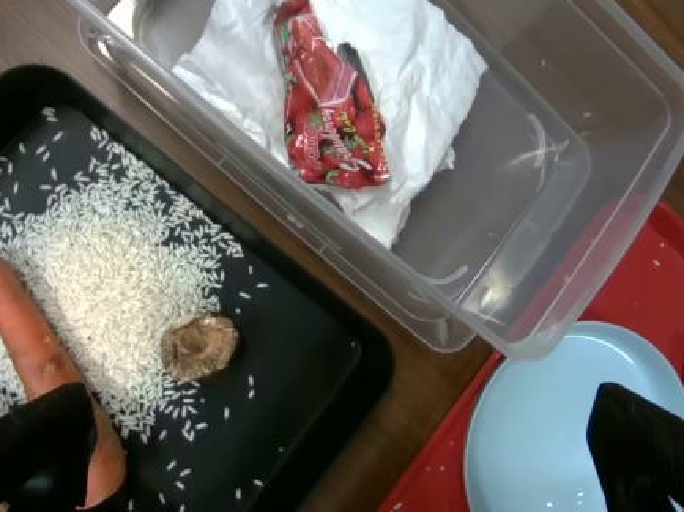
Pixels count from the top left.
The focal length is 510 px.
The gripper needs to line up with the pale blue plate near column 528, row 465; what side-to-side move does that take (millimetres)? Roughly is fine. 129 to the right
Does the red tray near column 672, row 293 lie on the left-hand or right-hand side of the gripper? right
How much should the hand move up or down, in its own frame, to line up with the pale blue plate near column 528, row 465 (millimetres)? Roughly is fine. 236 down
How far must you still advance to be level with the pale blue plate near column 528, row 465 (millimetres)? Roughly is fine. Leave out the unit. 179
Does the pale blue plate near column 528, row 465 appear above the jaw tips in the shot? no
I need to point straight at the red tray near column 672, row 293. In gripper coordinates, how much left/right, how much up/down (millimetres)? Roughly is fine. 254 to the right and 147 down
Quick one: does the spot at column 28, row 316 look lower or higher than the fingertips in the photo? higher
